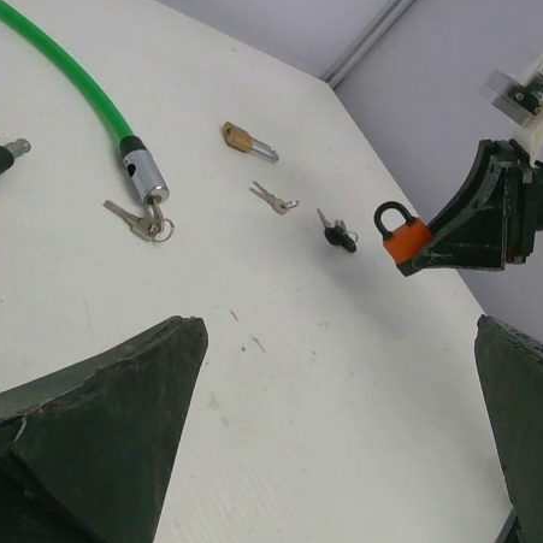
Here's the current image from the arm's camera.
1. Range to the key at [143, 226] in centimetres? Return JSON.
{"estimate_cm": 33.5}
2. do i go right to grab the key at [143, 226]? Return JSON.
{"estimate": false}
